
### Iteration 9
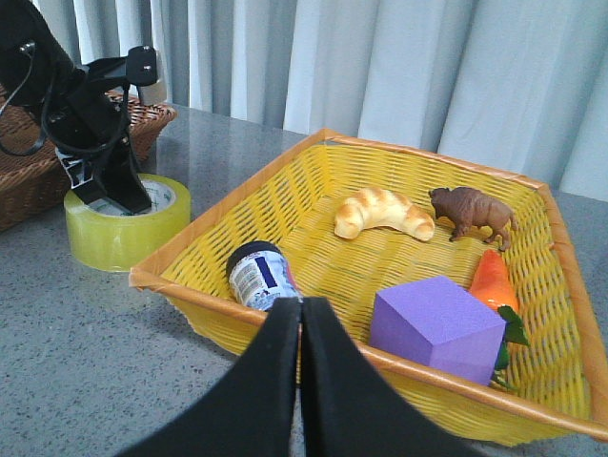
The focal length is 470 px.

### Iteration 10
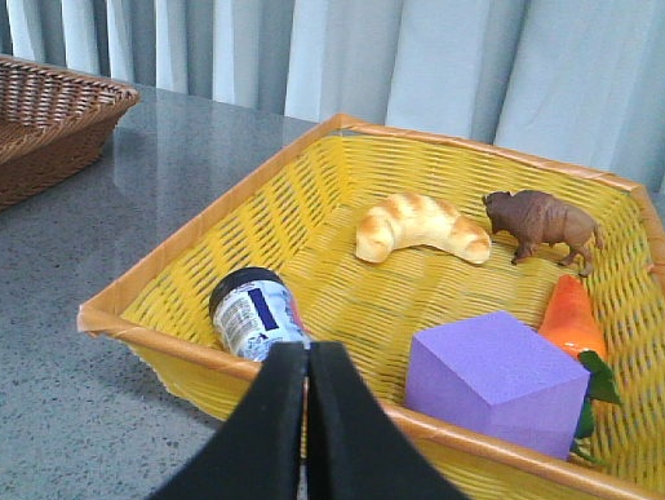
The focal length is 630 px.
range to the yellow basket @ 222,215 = 0.36 m
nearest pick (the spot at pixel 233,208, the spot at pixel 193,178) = the spot at pixel 233,208
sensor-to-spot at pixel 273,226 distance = 0.41 m
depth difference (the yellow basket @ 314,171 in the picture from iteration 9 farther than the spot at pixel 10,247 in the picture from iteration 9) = 0.08 m
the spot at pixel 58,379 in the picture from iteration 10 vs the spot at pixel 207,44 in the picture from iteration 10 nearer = the spot at pixel 58,379 in the picture from iteration 10
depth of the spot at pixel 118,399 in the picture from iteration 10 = 0.33 m
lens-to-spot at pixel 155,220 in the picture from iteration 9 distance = 0.37 m
